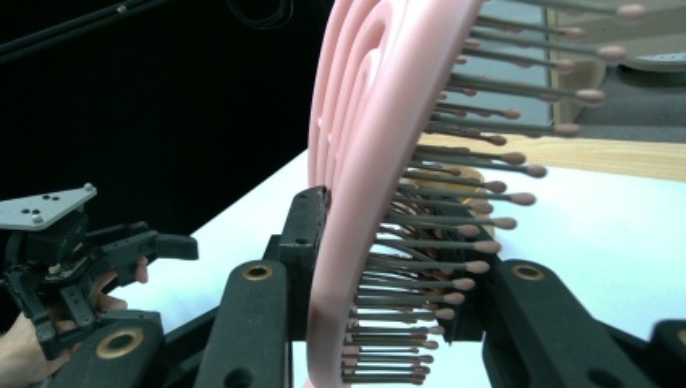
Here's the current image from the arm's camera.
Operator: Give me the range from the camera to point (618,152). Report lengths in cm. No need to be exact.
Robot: roughly 40 cm
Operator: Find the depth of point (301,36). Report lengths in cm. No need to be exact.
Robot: roughly 150 cm
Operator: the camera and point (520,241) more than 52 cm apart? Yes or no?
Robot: no
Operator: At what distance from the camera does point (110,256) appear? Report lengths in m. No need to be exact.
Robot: roughly 0.31 m
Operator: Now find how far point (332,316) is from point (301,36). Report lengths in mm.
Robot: roughly 1604 mm
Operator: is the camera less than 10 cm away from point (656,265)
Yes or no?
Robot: no
